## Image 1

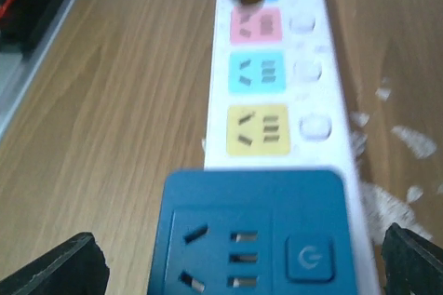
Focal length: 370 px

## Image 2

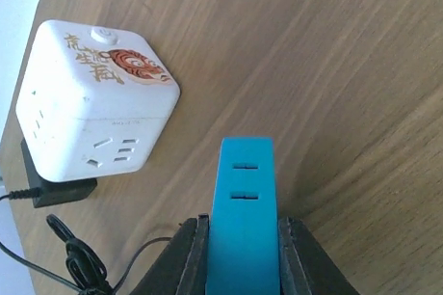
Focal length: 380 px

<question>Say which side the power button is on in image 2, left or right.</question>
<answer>Left</answer>
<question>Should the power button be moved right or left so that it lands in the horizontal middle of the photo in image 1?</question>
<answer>Left</answer>
